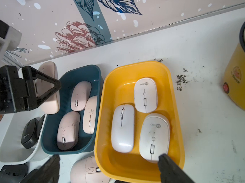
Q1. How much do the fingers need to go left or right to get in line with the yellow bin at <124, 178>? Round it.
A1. 1 inch right.

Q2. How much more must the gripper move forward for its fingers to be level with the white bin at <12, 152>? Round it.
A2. 8 inches.

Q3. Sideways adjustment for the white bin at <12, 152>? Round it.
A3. 12 inches left.

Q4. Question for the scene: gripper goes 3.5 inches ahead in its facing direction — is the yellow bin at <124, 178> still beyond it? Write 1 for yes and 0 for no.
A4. 0

